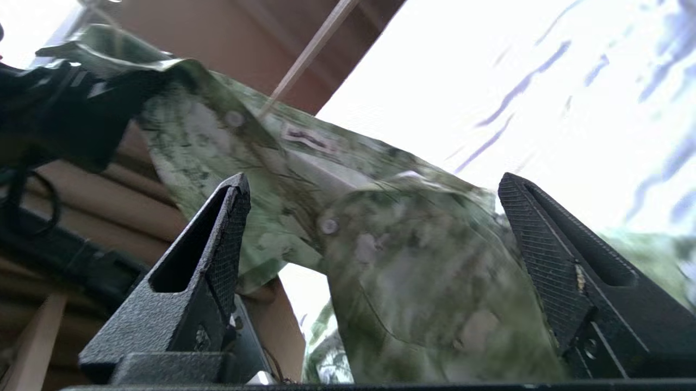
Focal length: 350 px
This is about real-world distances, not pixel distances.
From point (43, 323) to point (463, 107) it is 139.0 centimeters.
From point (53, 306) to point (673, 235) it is 161.7 centimeters.
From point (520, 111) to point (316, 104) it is 126.1 centimeters.
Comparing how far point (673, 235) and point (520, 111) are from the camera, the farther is point (520, 111).
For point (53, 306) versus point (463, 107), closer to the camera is point (463, 107).
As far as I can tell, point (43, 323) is 109.9 centimeters from the camera.
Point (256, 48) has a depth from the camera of 140.2 centimeters.
